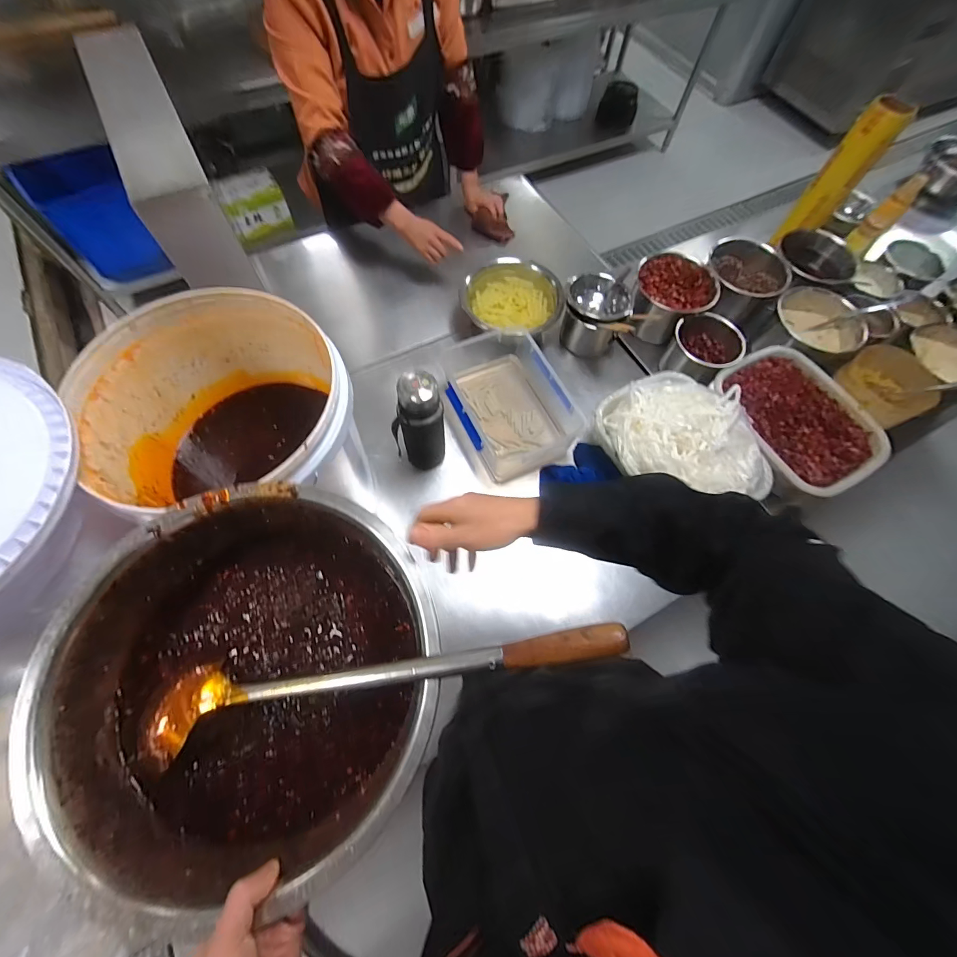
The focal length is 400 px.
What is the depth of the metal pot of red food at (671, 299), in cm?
101.7
